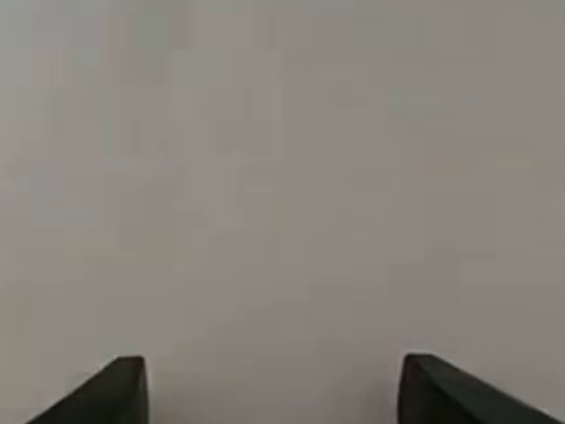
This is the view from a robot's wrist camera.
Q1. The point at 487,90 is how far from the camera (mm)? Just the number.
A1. 182

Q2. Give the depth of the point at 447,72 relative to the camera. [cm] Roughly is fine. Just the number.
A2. 19

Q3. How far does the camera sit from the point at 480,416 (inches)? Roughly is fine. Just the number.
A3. 3

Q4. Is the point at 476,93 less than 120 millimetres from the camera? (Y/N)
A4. N

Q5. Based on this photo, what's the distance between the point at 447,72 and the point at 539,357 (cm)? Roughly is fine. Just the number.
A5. 7

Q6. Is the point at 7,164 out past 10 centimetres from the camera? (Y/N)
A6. Y

